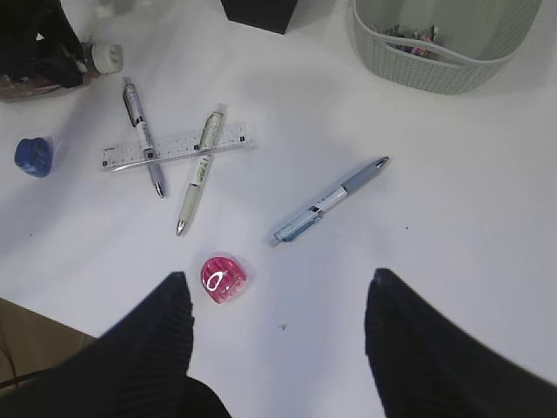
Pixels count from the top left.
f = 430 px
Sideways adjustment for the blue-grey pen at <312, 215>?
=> right 1.6 inches
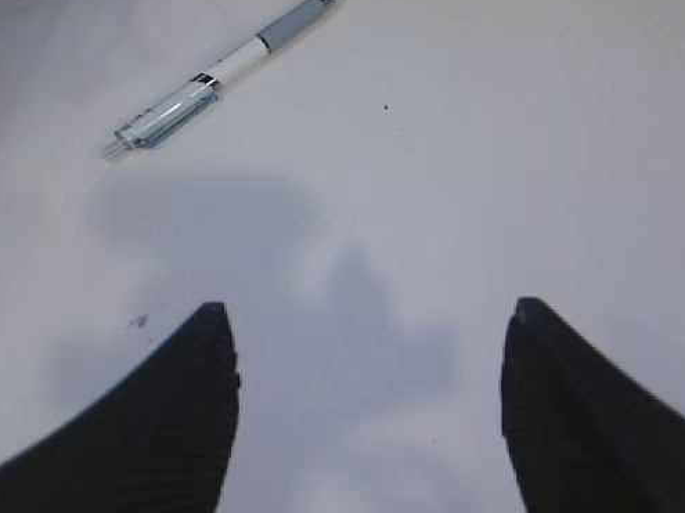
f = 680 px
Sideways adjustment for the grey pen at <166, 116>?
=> left 3.5 inches
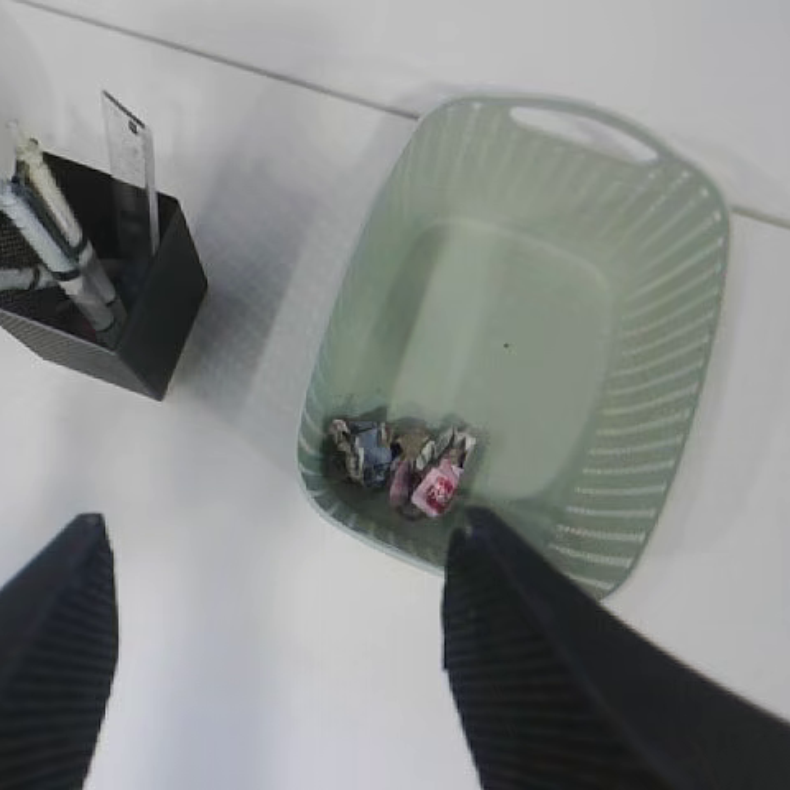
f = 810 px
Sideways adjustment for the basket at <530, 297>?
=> right 5.7 inches
